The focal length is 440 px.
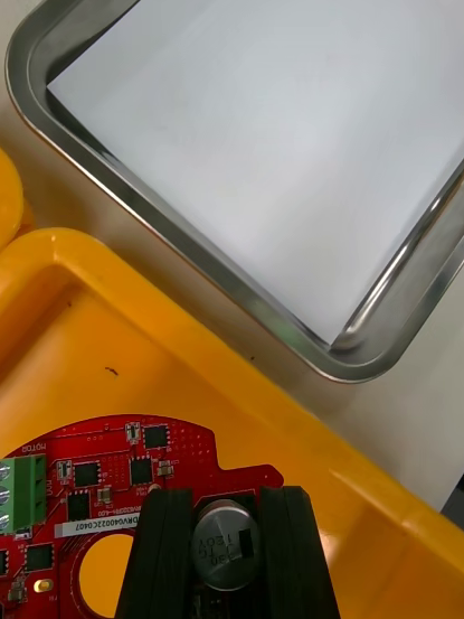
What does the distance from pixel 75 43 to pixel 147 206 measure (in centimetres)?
9.9

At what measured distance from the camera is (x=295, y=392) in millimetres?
266

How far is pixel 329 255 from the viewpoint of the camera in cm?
26.9

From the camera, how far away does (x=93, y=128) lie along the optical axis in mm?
233

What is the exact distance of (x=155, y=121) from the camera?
24.2 centimetres

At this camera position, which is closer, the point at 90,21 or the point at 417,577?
the point at 90,21

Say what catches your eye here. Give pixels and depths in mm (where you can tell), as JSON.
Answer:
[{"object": "board", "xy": [95, 484]}, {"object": "tray", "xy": [341, 355], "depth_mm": 258}]

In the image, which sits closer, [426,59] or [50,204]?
[50,204]

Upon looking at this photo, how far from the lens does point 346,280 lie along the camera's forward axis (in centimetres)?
27.2

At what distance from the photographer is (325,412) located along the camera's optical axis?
0.271m

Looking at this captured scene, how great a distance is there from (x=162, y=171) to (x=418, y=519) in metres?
0.221

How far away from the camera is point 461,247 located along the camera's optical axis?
0.853 ft

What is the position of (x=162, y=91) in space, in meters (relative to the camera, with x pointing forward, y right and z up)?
(0.243, -0.039, 0.124)

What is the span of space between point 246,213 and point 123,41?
117mm

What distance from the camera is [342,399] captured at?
27.3 cm

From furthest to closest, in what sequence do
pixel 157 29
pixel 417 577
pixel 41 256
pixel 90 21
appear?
pixel 417 577 > pixel 157 29 > pixel 90 21 > pixel 41 256

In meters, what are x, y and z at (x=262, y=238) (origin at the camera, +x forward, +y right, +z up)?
(0.258, 0.018, 0.042)

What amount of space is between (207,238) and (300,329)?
0.245ft
